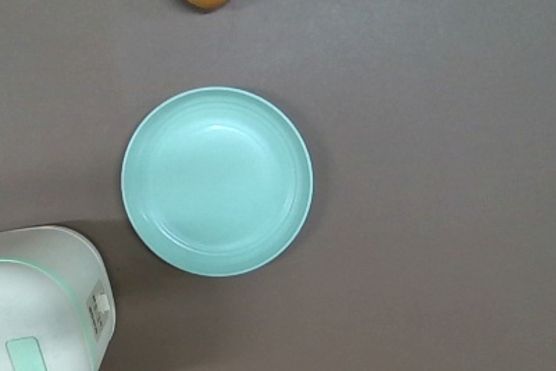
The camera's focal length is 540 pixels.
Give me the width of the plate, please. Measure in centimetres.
19.8

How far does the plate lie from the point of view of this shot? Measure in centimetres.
57.0

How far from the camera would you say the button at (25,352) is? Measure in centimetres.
43.5

